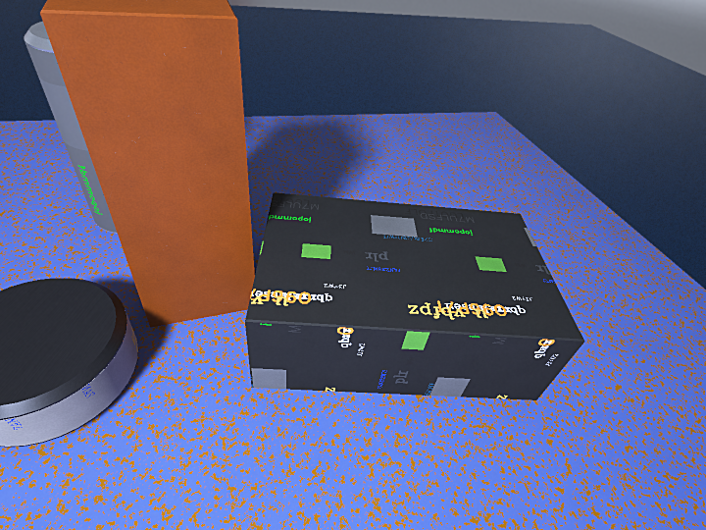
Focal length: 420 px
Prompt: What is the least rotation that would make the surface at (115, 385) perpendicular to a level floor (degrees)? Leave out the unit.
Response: 0

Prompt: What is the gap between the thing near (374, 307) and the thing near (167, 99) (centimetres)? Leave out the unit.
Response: 0.6

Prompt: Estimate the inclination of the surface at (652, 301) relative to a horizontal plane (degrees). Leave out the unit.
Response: 0

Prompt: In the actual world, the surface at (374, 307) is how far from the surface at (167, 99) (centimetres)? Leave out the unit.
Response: 13.0

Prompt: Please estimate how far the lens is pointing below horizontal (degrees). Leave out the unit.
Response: 43

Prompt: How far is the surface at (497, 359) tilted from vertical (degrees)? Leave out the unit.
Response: 0

